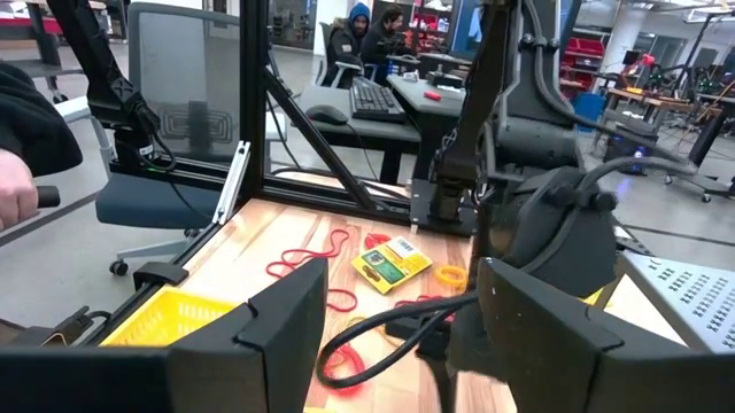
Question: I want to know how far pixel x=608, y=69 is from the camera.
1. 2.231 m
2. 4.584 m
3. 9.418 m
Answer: 2

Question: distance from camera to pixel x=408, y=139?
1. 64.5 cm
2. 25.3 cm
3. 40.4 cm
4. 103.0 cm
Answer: 4

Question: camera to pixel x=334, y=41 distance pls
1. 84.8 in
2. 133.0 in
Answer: 2

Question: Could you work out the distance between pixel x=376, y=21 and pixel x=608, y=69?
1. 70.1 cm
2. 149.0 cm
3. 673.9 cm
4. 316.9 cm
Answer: 4

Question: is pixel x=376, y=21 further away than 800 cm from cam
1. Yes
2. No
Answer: 2

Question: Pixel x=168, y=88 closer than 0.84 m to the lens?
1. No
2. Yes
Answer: 1

